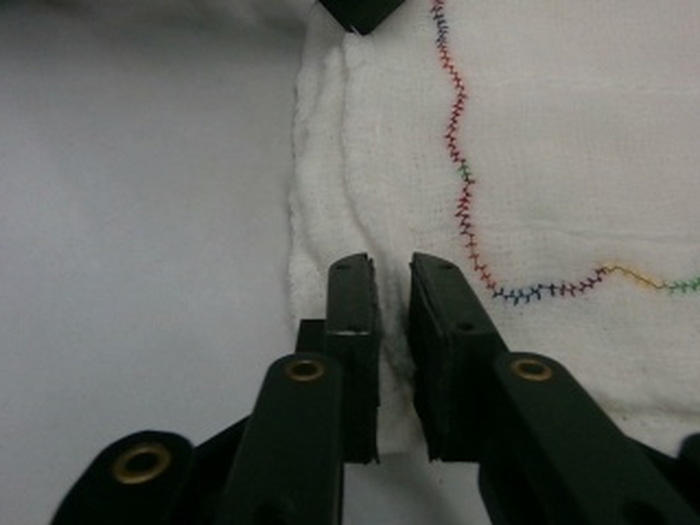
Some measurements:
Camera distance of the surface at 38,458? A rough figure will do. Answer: 100 millimetres
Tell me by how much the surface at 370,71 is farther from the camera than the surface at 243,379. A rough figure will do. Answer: 28 millimetres
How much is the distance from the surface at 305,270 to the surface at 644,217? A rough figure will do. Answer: 90 millimetres
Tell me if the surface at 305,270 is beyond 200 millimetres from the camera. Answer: no
